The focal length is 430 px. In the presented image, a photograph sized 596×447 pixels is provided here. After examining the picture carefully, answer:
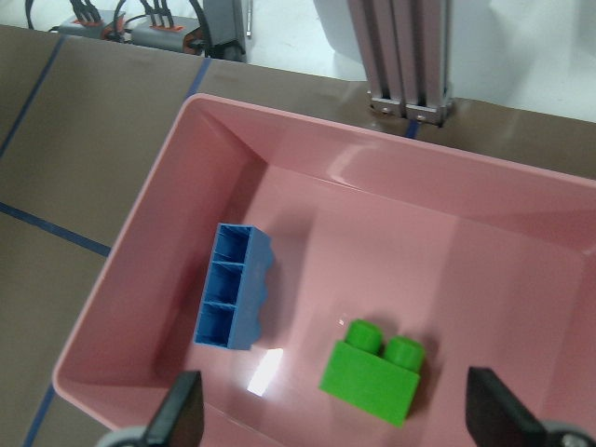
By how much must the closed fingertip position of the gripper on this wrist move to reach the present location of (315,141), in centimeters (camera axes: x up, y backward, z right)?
(11.9, -16.1, 0.0)

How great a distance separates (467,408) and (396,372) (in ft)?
0.569

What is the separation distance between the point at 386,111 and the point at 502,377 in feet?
0.802

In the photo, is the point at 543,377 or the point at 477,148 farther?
the point at 477,148

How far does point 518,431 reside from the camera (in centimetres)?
11.0

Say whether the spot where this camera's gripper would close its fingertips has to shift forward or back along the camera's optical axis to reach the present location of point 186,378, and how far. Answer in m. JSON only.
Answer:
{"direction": "back", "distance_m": 0.022}

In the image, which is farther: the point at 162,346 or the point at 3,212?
the point at 3,212

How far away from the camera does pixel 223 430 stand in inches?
13.74

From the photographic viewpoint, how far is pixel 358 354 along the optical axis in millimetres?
323

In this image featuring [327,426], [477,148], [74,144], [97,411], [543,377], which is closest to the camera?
[97,411]

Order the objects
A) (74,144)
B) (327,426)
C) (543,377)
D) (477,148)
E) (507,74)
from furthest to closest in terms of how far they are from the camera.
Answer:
(507,74) > (74,144) > (477,148) > (327,426) > (543,377)

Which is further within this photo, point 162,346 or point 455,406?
point 162,346

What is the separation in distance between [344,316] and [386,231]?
8.2 centimetres

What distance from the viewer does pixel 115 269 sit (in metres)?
0.318

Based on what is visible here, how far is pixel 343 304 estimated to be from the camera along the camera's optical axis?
37.3cm

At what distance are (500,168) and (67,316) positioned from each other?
0.411m

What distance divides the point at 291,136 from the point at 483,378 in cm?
23.5

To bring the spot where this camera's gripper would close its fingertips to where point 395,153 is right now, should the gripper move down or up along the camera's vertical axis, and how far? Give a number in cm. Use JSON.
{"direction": "up", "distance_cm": 10.4}

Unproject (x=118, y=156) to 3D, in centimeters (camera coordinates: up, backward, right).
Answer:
(7.1, -45.9, -19.2)

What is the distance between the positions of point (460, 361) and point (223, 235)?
21.5 cm

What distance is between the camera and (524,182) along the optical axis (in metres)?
0.260

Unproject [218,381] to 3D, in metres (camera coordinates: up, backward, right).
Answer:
(-0.139, -0.382, -0.072)

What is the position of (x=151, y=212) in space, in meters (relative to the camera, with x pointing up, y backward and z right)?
(0.008, -0.334, -0.114)

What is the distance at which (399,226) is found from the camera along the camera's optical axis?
376mm

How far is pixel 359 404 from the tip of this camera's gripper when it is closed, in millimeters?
172

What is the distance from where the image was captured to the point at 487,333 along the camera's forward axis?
0.342 meters

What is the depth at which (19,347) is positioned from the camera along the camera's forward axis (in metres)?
0.435
